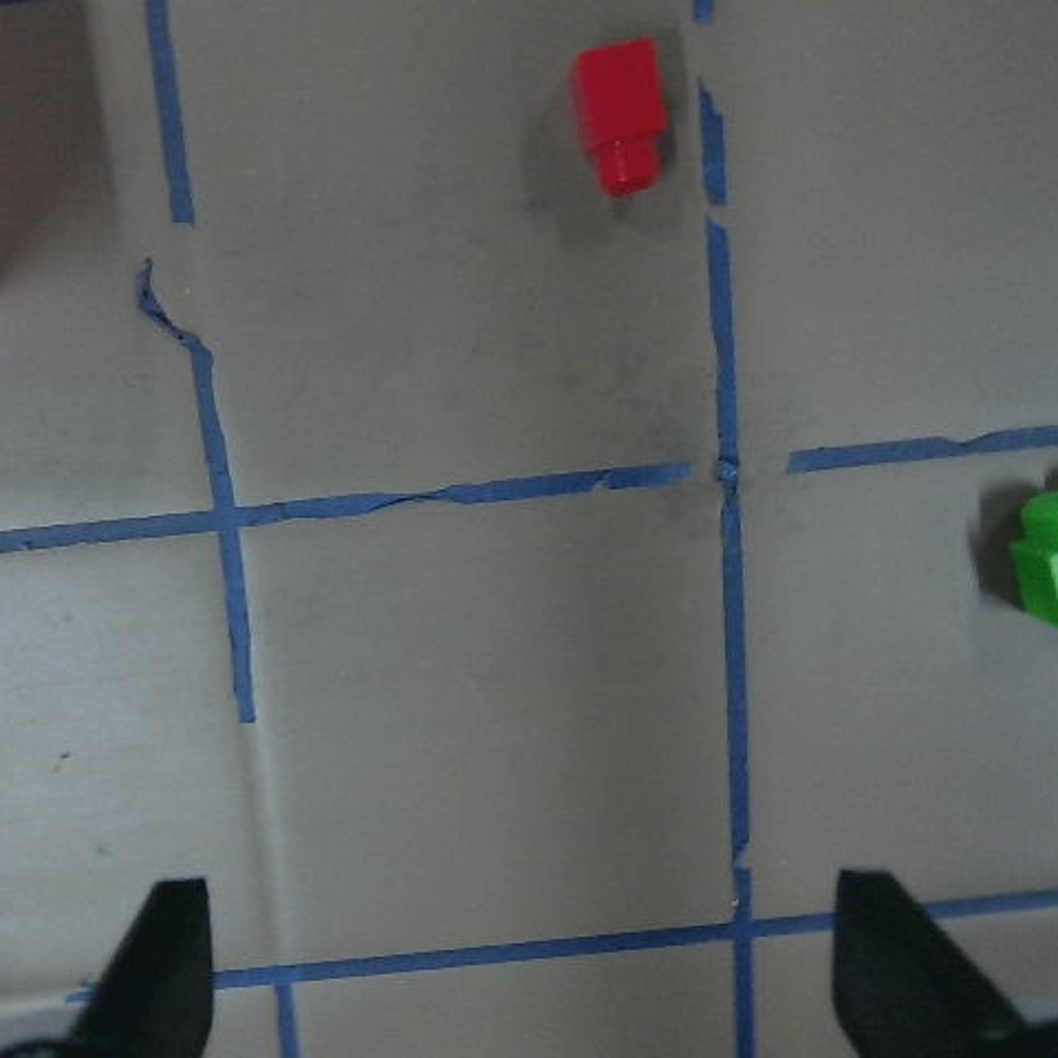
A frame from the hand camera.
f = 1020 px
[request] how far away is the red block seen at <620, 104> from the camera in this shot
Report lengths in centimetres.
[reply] That's 42.0 centimetres.
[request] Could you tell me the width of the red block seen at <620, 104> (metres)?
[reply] About 0.036 metres, judging by the image.
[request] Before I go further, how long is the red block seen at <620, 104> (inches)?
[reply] Around 2.3 inches, longest side.
